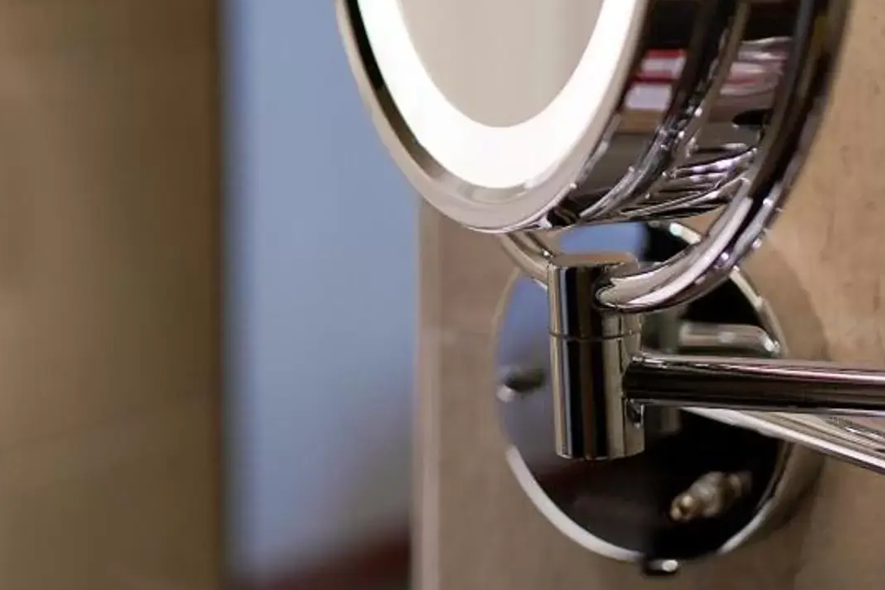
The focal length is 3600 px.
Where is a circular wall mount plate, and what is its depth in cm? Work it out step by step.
Pixel: (679, 457)
Endpoints: (523, 277), (728, 549)
Size in the image = sqrt((728 - 523)^2 + (549 - 277)^2) = 341 px
Physical size: about 9.6 cm
Distance = focal length * physical size / size in the image = 3600 * 9.6 / 341 = 101.3 cm
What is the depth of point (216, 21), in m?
1.392
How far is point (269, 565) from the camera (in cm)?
133.4
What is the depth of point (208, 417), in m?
1.416
